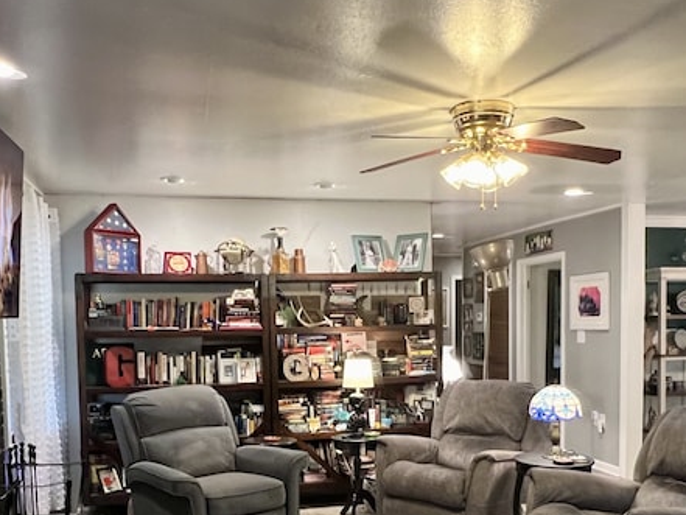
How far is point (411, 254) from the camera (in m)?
5.715
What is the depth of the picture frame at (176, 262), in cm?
518.4
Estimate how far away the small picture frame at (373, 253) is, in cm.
561.7
